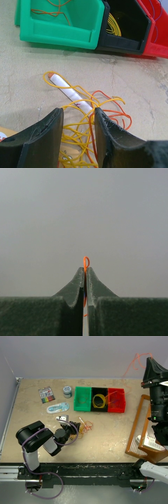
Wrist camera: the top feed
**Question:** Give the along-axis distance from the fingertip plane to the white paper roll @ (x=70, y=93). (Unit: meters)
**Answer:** Around 0.053 meters to go.

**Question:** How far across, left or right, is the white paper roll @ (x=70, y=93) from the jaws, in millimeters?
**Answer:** 14 millimeters left or so.

